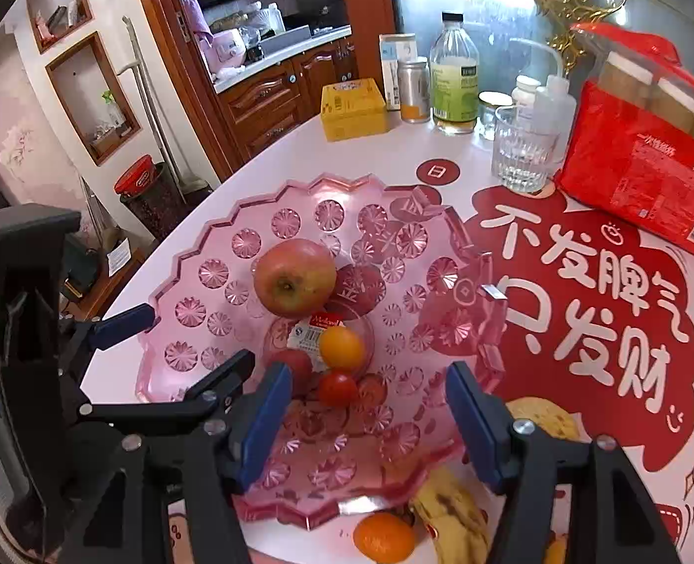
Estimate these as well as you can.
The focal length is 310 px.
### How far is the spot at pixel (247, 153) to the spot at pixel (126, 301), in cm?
About 106.2 cm.

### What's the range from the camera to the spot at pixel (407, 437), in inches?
About 6.0 in.

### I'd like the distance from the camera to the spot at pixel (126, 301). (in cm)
About 33.9 cm.

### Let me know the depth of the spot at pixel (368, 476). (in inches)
About 5.4 in.

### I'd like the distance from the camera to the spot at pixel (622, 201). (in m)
About 0.235 m.

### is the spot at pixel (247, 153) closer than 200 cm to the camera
Yes.

